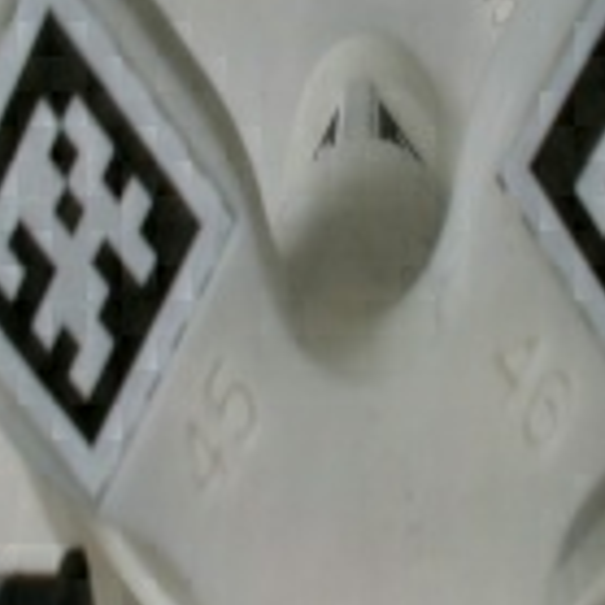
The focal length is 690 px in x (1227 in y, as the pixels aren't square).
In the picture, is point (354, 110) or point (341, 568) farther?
point (354, 110)

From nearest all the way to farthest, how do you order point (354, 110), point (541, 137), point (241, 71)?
point (541, 137)
point (354, 110)
point (241, 71)

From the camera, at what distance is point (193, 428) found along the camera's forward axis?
0.259 feet

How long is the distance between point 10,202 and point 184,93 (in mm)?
20

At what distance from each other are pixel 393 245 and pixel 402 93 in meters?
0.073

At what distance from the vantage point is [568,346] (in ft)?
0.253

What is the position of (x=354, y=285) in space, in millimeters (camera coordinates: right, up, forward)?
(7, 1, 98)

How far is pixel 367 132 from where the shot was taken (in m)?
0.137

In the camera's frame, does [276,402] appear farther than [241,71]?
No

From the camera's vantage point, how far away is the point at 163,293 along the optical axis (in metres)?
0.076

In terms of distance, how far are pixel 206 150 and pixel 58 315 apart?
0.019 meters

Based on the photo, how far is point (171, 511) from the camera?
81 mm

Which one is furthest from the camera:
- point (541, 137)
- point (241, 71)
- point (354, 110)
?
point (241, 71)

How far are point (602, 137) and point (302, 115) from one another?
12.0 centimetres

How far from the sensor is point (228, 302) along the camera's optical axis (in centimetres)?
7.7

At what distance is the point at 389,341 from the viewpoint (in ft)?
0.267

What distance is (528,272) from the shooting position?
0.076m

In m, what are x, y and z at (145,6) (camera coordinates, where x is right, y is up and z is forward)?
(-0.017, 0.018, 0.076)

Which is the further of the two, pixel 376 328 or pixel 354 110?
pixel 354 110

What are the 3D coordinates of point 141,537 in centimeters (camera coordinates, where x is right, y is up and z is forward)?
(-1.9, -1.5, 8.1)

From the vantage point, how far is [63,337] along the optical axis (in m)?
0.077
